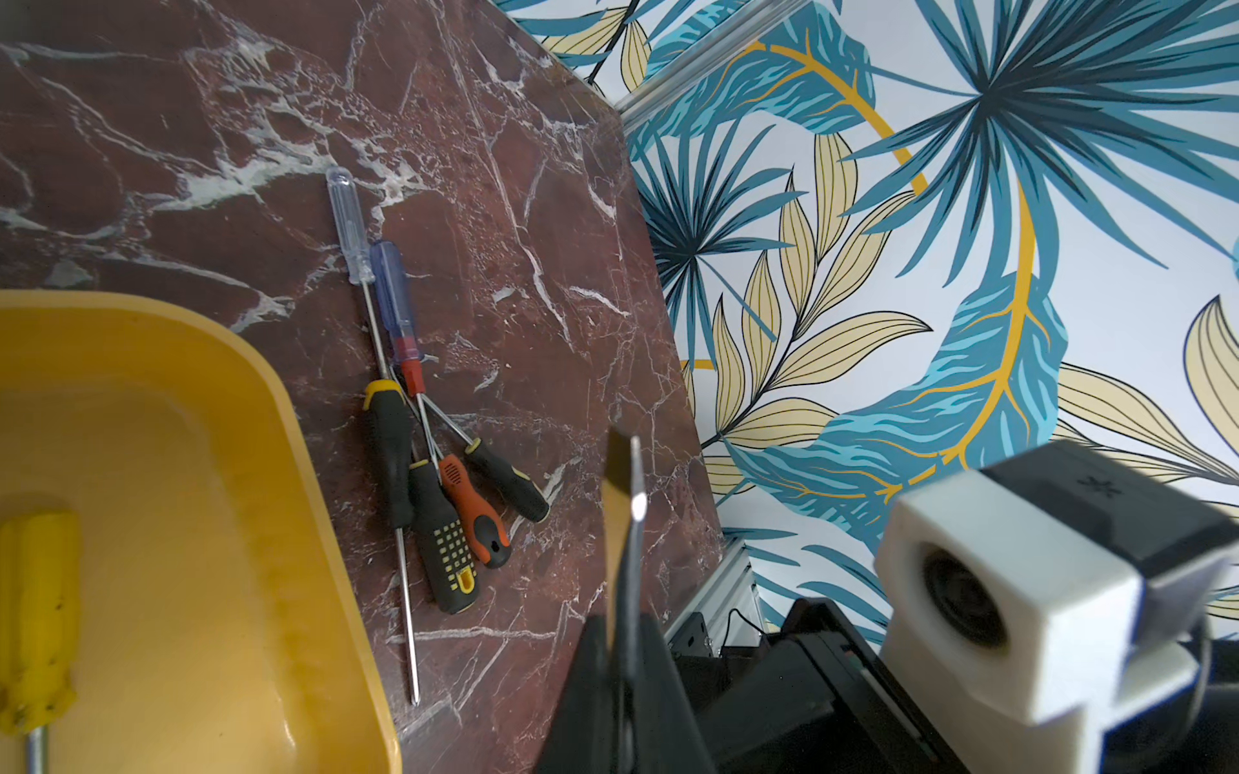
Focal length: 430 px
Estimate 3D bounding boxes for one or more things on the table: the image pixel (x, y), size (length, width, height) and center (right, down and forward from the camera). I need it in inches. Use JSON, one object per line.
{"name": "clear handle screwdriver", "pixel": [386, 411], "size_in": [12.7, 0.7, 0.9], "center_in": [-6.0, 0.8, 10.8]}
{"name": "black screwdriver", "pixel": [440, 538], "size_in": [3.6, 0.9, 1.1], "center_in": [-4.8, 3.6, 11.3]}

